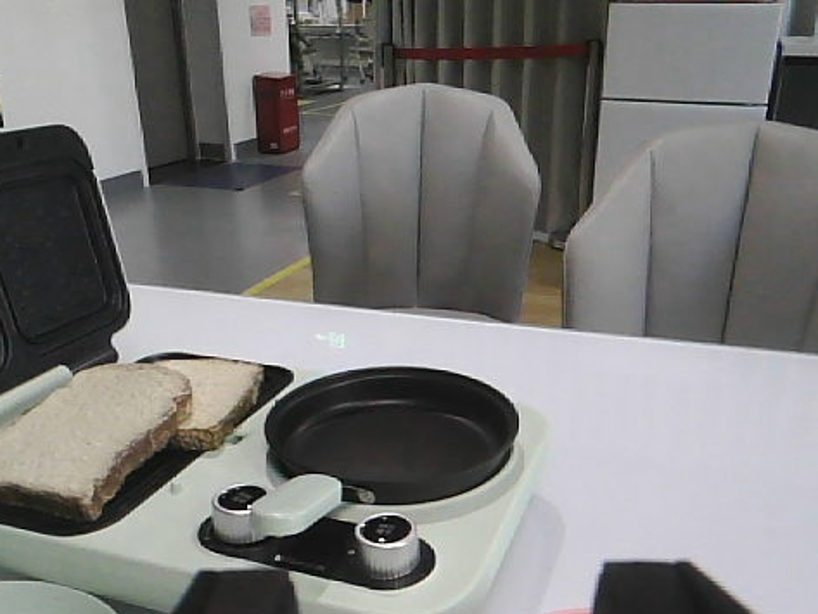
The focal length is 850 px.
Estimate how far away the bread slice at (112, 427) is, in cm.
51.4
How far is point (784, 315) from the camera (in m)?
1.247
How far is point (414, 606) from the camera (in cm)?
40.9
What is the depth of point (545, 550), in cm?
55.1
